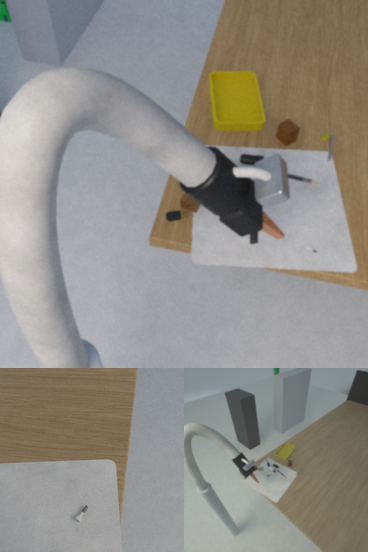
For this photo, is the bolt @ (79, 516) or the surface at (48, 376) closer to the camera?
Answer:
The bolt @ (79, 516).
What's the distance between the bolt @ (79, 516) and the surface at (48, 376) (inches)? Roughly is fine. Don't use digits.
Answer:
Twelve inches.
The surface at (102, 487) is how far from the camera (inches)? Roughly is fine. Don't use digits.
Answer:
Ten inches.
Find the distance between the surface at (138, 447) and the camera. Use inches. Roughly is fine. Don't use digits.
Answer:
Sixty-one inches.
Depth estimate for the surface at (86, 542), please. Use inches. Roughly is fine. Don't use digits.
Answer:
Eight inches.
